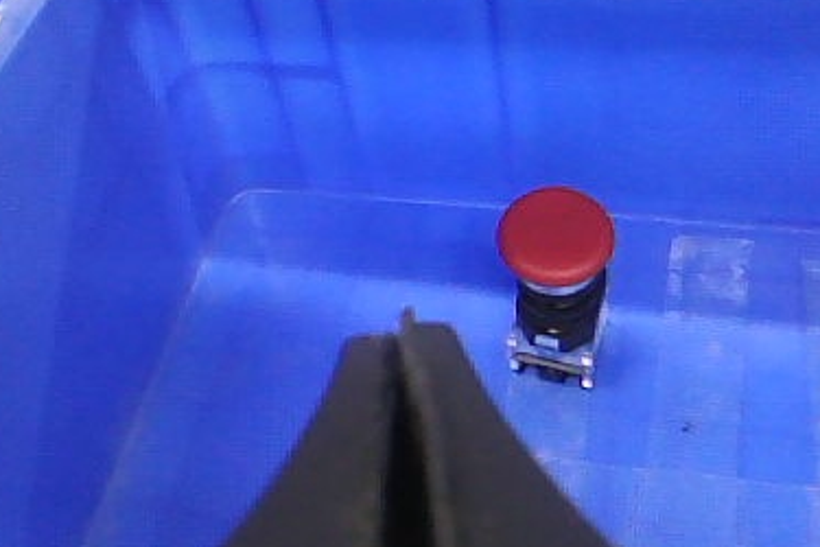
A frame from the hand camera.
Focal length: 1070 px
Operator: how much to nudge the hand left or right for the blue crate near (x=243, y=130)
Reply in plain English.
Robot: 5.9 cm to the left or so.
Operator: sideways offset the red button near (x=554, y=230) vs gripper
Reply in plain English.
Robot: Estimate: 5.5 cm to the right.
Operator: Tool tip moves 20 cm along its heading. Still short of the blue crate near (x=243, y=130) afterwards?
Robot: Yep.
Operator: How far ahead along the tool axis is the red button near (x=554, y=230) from the TCP? Reply in plain English.
Robot: About 21.7 cm along the axis.
